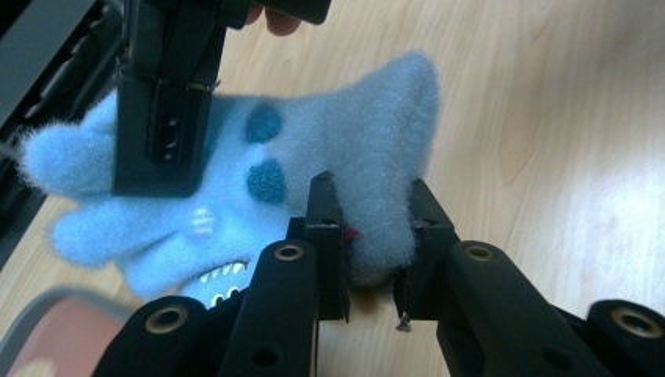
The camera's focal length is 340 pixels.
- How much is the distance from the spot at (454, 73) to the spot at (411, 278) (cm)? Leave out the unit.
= 24.6
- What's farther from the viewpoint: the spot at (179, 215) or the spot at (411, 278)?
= spot at (179, 215)
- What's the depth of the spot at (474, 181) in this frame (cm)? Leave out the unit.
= 23.8
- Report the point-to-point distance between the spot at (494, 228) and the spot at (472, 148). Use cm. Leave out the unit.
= 6.2
